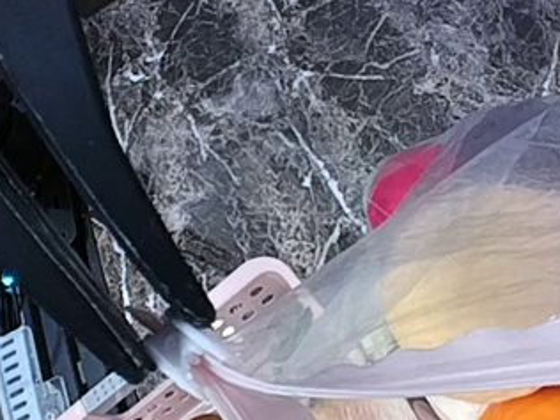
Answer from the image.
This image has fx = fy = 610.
Which sits in front relative to the camera, point (277,59) or point (233,293)?

point (233,293)

is the camera less than 0.2 metres away from point (238,397)

yep

distance camera point (133,286)

approximately 0.440 metres

In this picture, how far from the camera is point (369,185)?

approximately 0.403 metres

